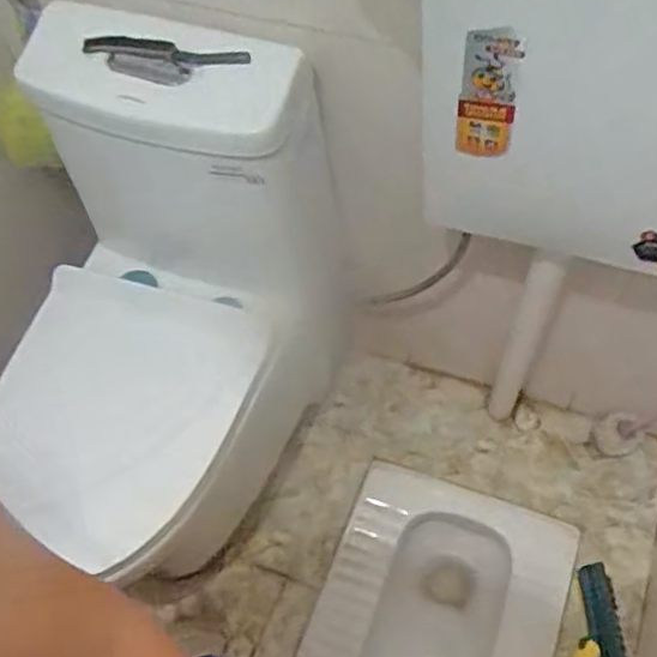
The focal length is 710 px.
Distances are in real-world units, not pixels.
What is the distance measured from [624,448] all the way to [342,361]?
0.559m

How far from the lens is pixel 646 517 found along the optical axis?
1.228 metres

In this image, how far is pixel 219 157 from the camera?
88.0 cm

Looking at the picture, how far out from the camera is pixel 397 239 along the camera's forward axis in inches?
41.64

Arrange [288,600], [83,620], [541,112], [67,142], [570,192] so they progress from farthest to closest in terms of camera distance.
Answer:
[288,600], [67,142], [570,192], [541,112], [83,620]

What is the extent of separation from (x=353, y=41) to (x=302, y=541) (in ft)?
2.750

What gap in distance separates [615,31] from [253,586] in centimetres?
101.3

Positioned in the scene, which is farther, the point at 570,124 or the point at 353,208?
the point at 353,208

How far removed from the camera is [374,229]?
104.8cm

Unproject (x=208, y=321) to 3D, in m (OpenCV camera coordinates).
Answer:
(-0.169, -0.008, 1.007)

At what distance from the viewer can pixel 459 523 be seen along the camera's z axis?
1.310m

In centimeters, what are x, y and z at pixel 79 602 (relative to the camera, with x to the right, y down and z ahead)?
(-11.4, 12.6, 32.4)

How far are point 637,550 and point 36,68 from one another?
1174 mm

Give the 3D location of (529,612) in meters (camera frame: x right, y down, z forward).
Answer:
(0.353, 0.498, 1.199)

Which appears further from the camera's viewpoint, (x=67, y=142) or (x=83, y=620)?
(x=67, y=142)

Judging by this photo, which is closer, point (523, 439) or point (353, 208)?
point (353, 208)

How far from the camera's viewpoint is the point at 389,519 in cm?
127.3

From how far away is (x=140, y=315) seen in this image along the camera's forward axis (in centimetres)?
103.8

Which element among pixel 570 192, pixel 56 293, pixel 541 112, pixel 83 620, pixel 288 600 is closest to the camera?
pixel 83 620

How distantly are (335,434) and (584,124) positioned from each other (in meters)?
0.813

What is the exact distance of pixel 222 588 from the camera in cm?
122.3

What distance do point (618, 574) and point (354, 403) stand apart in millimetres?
569

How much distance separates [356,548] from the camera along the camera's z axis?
1.248 metres
